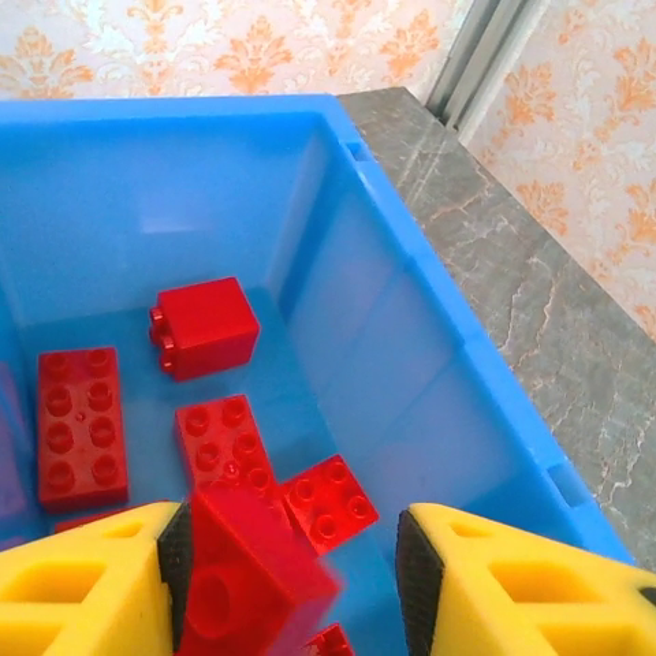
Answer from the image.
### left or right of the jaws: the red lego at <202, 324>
left

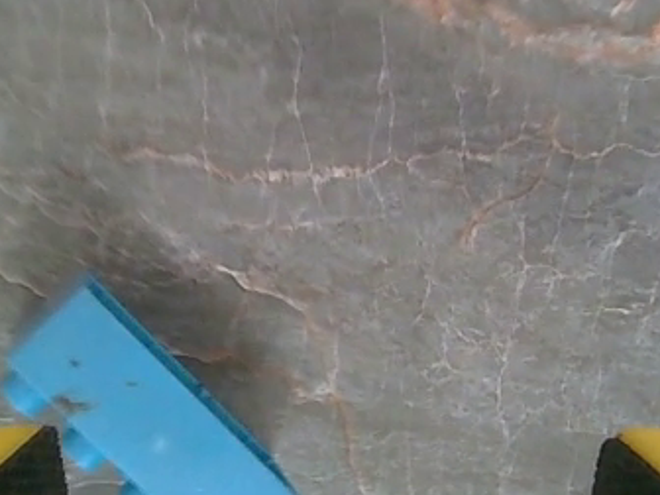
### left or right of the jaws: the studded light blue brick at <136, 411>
left

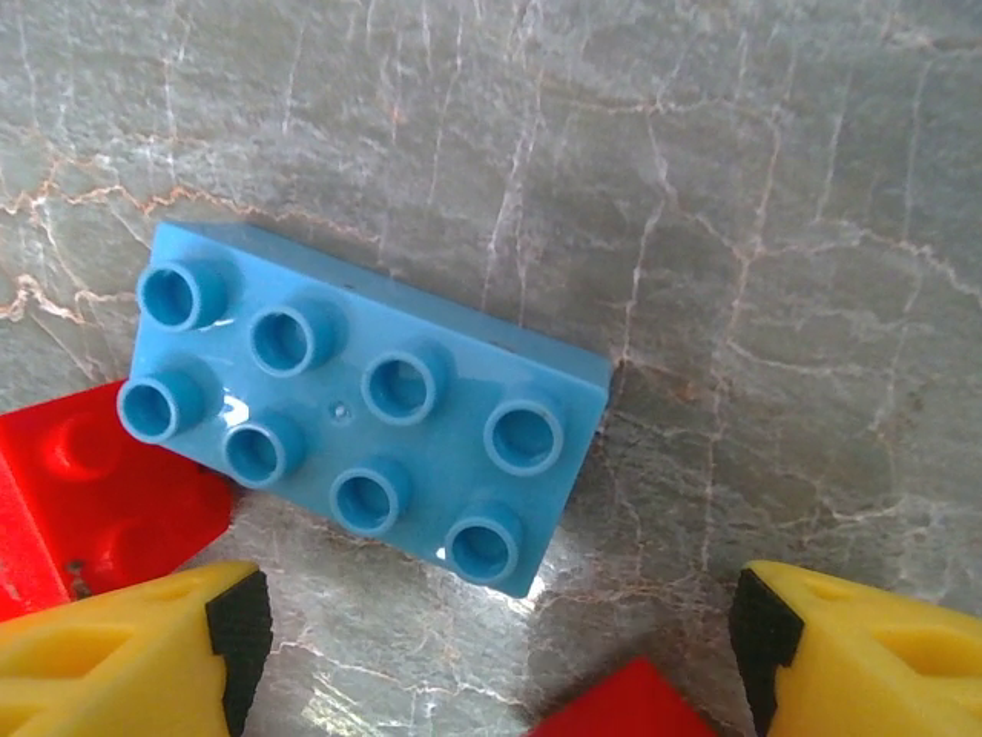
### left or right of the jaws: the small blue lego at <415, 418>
left

